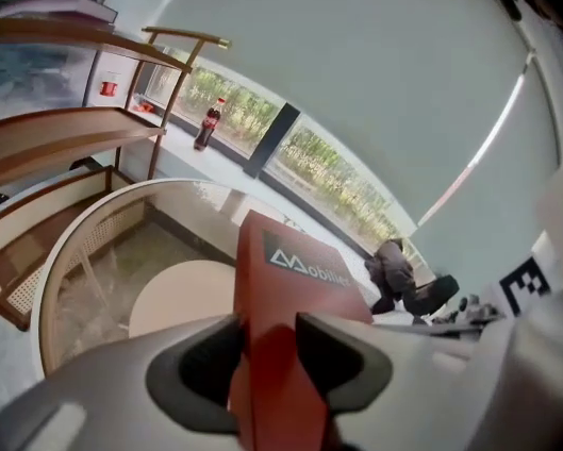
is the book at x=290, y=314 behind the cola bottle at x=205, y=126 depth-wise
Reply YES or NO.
NO.
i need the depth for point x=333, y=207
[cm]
91.0 cm.
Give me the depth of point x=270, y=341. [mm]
87 mm.
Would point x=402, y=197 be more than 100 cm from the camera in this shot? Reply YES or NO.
NO.
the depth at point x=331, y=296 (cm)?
12.8 cm.
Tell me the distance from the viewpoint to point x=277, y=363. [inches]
3.1 in.
